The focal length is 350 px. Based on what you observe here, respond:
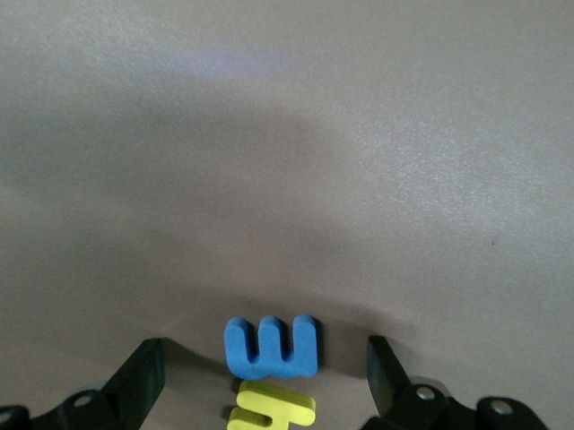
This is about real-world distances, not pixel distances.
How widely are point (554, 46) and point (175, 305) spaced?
0.172 metres

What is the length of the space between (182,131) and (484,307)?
0.454ft

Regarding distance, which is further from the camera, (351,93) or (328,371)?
(328,371)

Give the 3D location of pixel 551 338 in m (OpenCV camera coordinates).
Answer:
(0.108, 0.050, 0.142)

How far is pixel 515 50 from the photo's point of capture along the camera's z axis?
0.402 ft

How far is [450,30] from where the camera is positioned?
0.399 ft

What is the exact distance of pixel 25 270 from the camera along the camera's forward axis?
0.140 metres

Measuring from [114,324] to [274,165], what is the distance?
0.094 metres

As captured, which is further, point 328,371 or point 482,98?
point 328,371

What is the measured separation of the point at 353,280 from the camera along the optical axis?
0.455ft

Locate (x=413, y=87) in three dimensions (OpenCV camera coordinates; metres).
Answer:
(0.045, -0.047, 0.125)

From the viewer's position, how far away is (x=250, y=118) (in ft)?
0.421

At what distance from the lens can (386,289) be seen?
0.457 ft

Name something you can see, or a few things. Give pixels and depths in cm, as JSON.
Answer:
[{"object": "blue letter", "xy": [270, 346], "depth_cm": 13.8}, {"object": "yellow letter", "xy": [272, 409], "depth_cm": 14.1}]

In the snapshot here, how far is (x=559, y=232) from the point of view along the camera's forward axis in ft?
0.440

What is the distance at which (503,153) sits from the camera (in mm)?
129

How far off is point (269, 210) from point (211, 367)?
0.073 meters
